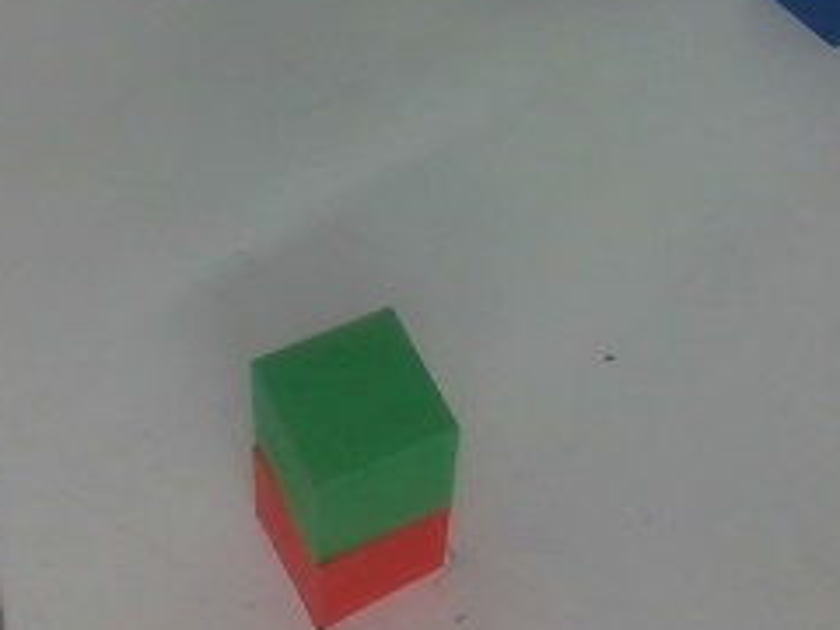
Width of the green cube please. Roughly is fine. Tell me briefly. The estimated width of the green cube is 6 cm.
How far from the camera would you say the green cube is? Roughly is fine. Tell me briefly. Seen from the camera, the green cube lies at a depth of 49 cm.
